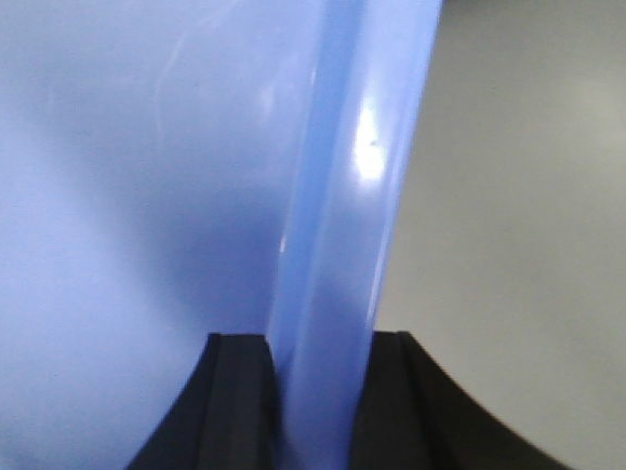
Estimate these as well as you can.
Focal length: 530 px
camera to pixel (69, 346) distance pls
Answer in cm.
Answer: Approximately 15 centimetres.
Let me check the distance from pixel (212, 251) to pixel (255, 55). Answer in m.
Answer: I'd say 0.05 metres.
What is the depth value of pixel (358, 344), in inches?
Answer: Maybe 4 inches.
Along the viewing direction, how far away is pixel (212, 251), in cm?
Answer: It's roughly 15 centimetres from the lens.
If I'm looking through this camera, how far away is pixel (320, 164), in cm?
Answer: About 13 centimetres.
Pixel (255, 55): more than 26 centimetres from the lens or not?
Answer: No.
